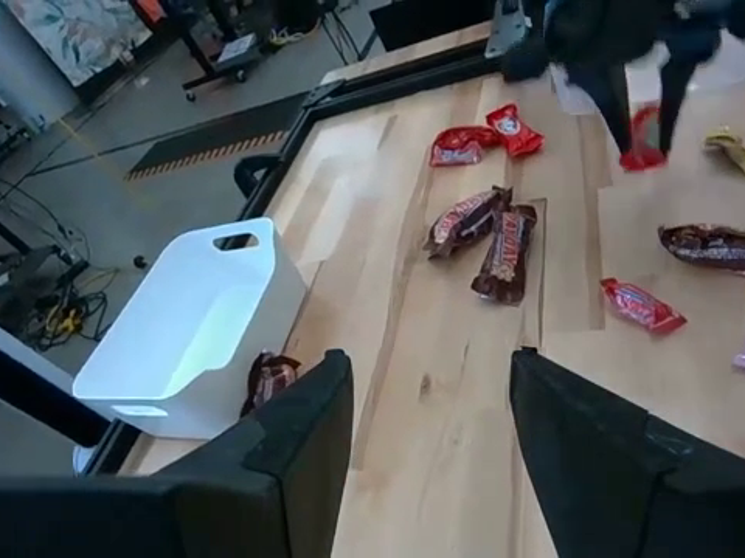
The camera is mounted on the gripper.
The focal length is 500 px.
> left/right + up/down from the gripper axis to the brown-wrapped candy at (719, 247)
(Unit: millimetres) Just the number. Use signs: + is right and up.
[+209, -35]
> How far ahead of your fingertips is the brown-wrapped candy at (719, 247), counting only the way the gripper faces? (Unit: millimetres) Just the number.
224
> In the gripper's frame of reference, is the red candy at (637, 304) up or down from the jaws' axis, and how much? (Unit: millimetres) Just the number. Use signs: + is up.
-74
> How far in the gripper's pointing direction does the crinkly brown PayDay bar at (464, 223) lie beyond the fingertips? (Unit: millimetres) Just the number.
344
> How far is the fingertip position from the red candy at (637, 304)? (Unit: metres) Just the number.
0.279
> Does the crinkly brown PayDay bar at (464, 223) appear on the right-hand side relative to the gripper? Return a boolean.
true
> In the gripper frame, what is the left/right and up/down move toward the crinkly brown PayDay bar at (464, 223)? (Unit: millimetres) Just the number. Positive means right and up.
[+57, -48]
